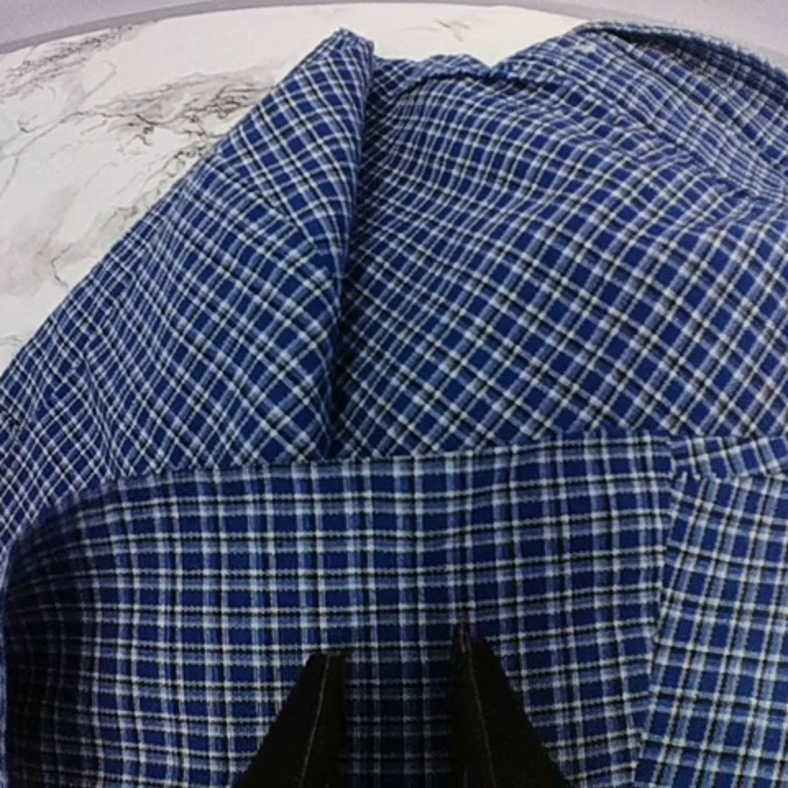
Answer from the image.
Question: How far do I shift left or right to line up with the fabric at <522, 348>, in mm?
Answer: right by 30

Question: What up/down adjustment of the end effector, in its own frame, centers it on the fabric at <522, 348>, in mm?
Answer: up by 45

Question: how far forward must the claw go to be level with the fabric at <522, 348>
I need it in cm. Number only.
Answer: 4.6

